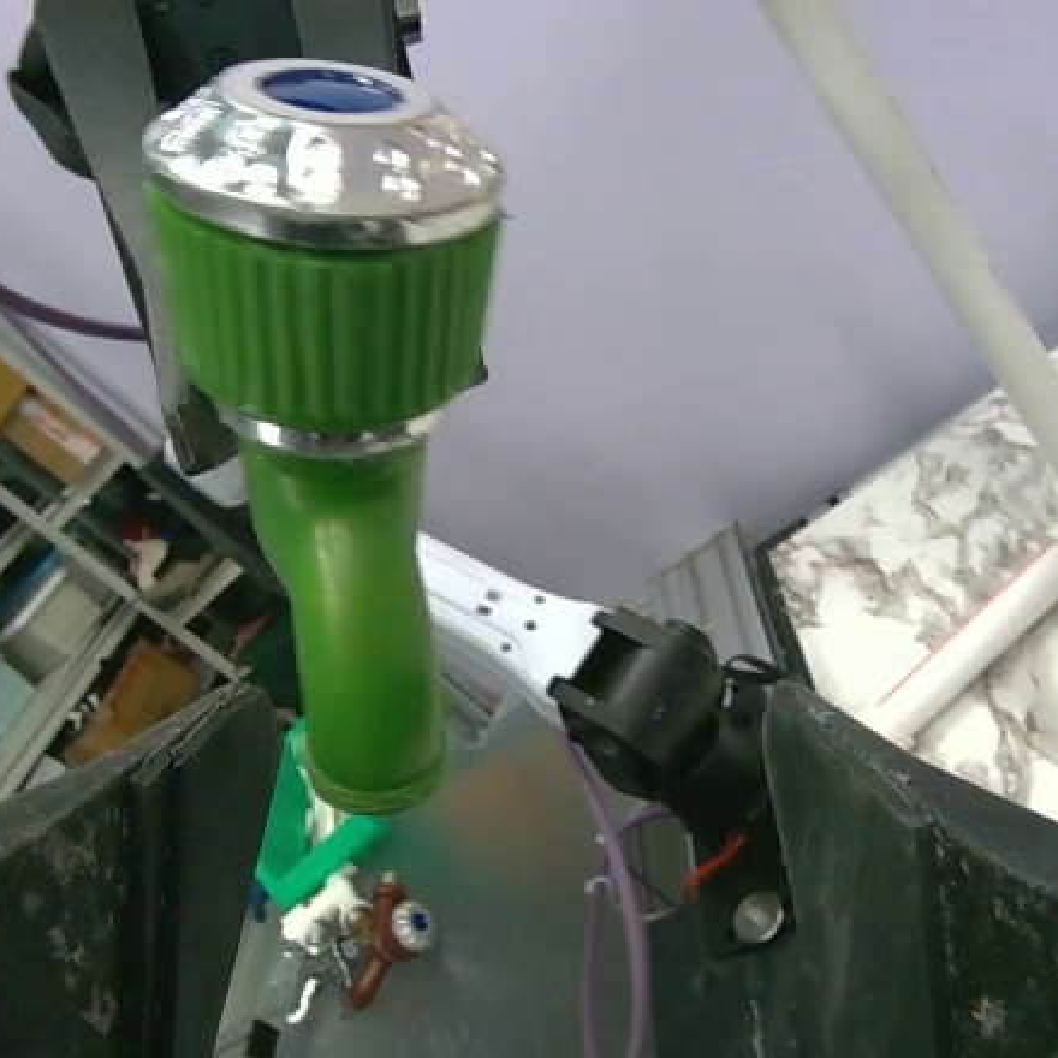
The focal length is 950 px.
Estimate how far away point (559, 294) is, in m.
0.695
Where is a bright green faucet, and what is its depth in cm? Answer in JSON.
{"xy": [323, 205], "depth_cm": 8.7}
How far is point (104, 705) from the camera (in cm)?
240.0
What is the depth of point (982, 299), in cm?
42.4
